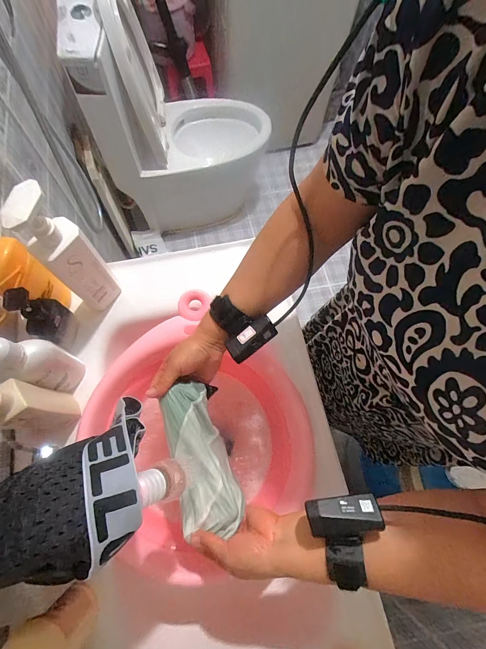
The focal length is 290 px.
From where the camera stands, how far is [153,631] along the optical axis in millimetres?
430

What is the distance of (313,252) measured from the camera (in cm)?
39.4

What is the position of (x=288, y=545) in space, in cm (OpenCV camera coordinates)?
(4.8, 24.3, 31.2)

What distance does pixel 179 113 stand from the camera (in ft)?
4.144

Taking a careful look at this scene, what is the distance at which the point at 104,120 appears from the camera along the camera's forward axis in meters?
0.985

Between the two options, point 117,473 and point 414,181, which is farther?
point 414,181

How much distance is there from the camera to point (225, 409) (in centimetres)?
55.8

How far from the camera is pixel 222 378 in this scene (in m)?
0.563

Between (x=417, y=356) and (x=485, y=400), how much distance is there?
55 millimetres

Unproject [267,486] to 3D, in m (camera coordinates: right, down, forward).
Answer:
(0.038, 0.271, 0.475)

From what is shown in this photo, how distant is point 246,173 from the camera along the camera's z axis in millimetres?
1476

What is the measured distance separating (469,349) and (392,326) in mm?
63

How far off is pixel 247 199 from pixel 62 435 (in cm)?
144.2

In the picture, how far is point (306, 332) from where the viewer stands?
748 mm

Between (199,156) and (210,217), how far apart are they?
37.2 cm

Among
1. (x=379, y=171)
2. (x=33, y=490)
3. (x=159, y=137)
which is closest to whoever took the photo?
(x=33, y=490)

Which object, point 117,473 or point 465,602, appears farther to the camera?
point 465,602

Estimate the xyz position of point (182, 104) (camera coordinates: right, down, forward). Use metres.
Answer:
(-0.259, -0.899, 1.256)

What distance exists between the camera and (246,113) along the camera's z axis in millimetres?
1226

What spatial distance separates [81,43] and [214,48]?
989 mm

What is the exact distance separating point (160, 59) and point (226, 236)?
82.2 centimetres

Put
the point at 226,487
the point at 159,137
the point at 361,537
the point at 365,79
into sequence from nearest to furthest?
the point at 365,79
the point at 361,537
the point at 226,487
the point at 159,137

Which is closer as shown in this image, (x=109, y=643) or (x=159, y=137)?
(x=109, y=643)
